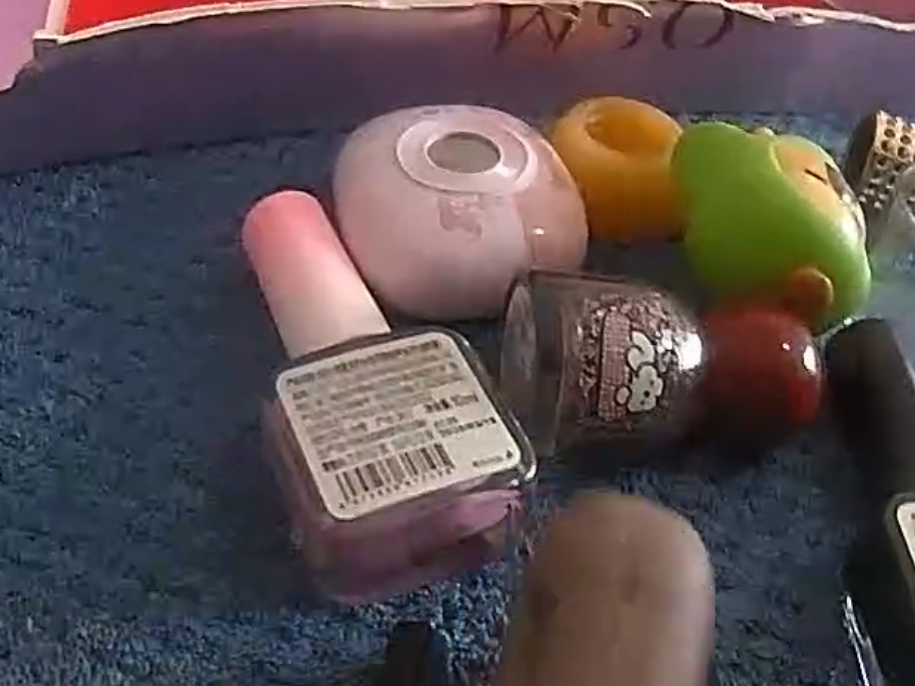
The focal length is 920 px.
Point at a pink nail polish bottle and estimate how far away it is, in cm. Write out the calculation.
Location: (397, 455)
Edge pixels: (264, 415), (472, 352)
Size in pixels = sqrt((472 - 264)**2 + (415 - 352)**2) = 217 px
Physical size ~ 3.3 cm
Distance = focal length * physical size / size in pixels = 920 * 3.3 / 217 = 14.0 cm
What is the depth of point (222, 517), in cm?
13.7
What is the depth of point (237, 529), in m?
0.136
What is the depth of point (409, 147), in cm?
16.7
